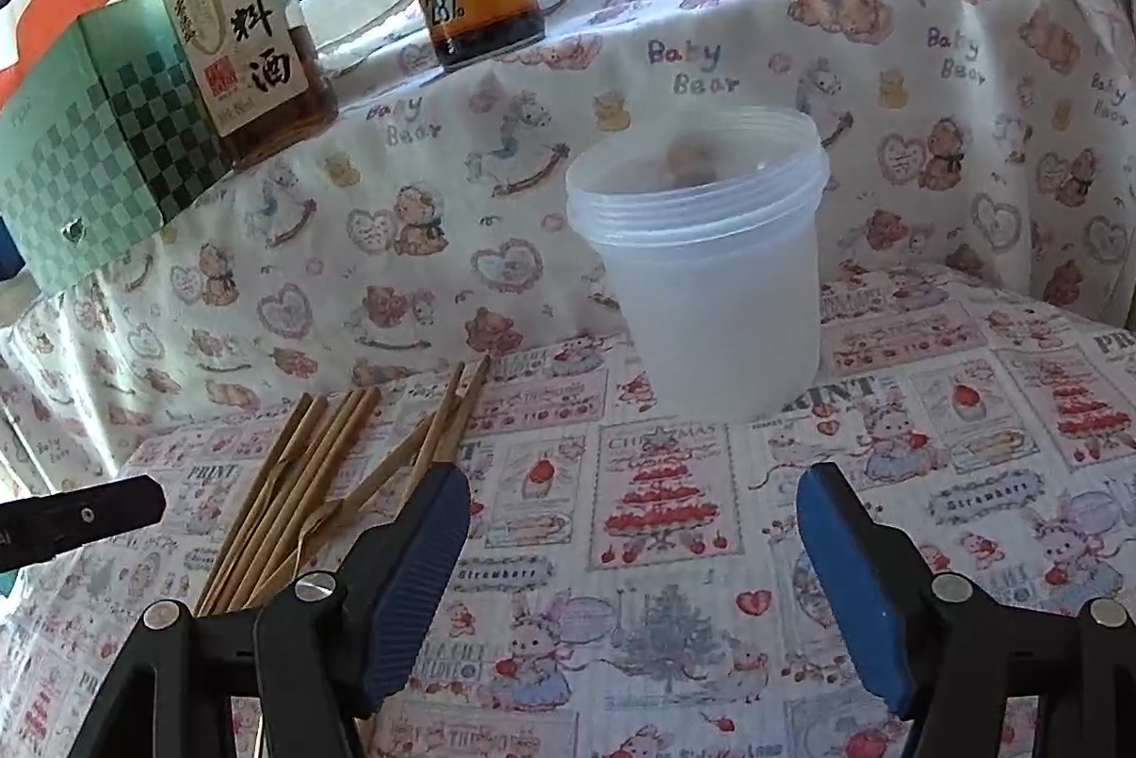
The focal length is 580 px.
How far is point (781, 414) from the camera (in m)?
0.225
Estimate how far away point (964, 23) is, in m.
0.211
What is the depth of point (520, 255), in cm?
27.4
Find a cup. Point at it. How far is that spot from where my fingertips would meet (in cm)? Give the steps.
Where the fingertips would meet: pixel (639, 478), depth ≈ 12.9 cm
Cup: pixel (702, 288), depth ≈ 18.2 cm
Forward = object depth - fingertip depth = 18.2 - 12.9 = 5.3 cm
Right of the fingertips ≈ 2.0 cm
Down from the fingertips ≈ -4.6 cm
Straight-line distance = √(forward² + right² + down²) = √(5.3² + 2.0² + (-4.6)²) = 7.3 cm
